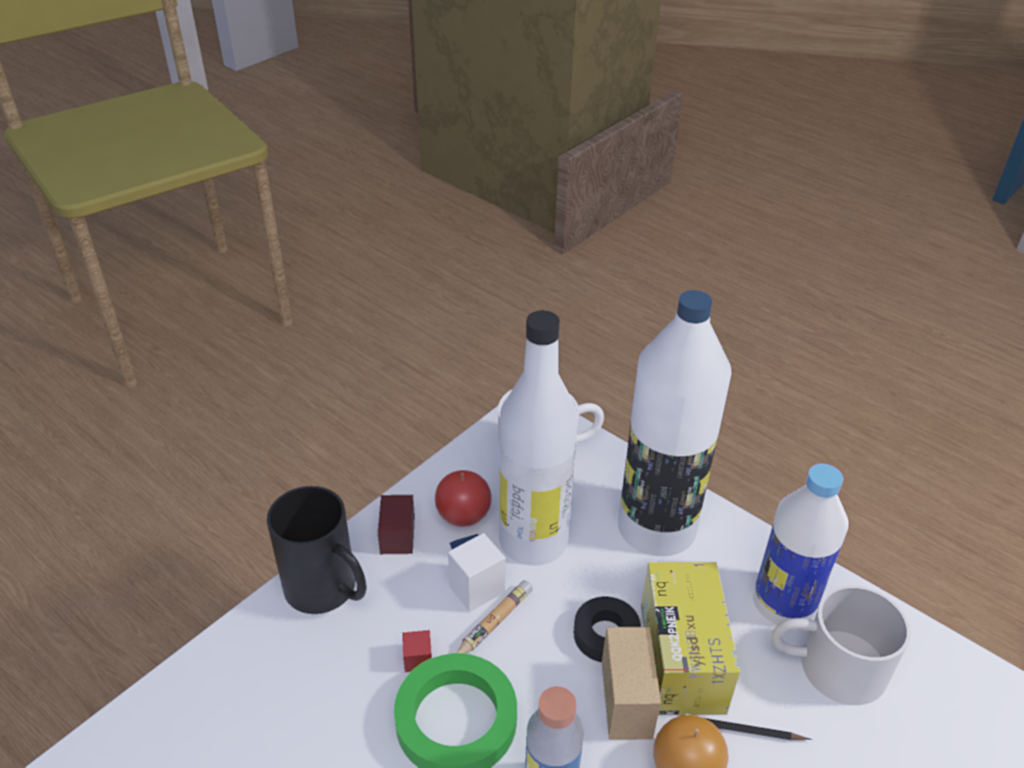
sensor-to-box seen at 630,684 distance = 864mm
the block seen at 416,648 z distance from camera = 930mm
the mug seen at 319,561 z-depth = 938mm
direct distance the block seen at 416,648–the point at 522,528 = 163mm
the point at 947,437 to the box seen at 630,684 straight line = 1462mm
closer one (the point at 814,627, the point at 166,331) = The point at 814,627
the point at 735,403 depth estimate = 2137mm
